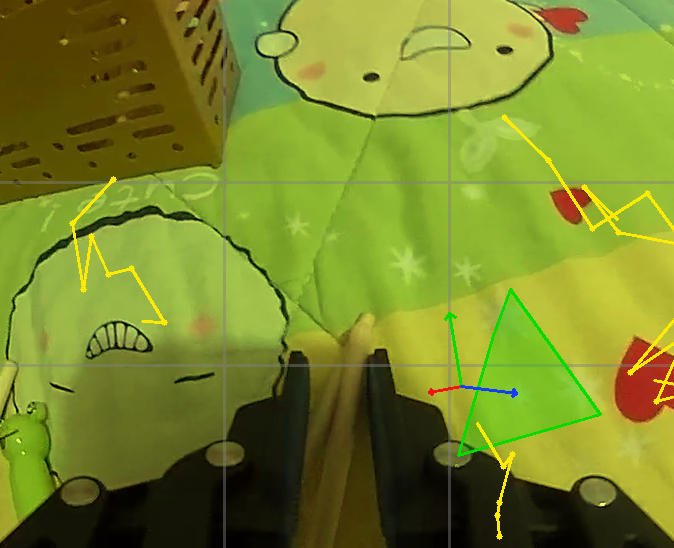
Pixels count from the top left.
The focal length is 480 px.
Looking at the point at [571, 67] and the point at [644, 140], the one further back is the point at [571, 67].
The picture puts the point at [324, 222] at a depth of 0.163 metres.
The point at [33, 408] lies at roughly 0.135 metres from the camera.
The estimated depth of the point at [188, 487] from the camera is 0.068 metres.
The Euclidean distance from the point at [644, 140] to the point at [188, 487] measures 0.183 metres.
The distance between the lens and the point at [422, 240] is 0.150 metres.
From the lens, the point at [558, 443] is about 0.109 metres away.
